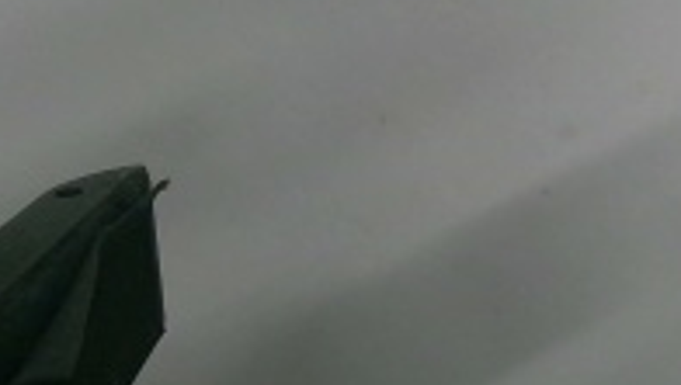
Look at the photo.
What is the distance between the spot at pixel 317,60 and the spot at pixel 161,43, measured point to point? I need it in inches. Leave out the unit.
1.1

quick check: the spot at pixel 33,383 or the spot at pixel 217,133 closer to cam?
spot at pixel 33,383

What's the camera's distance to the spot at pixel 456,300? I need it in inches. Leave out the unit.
5.0

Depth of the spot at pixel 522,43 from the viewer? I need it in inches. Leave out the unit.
5.2

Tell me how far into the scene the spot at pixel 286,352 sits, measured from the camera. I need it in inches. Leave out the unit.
5.0

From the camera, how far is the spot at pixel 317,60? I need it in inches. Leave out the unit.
5.2

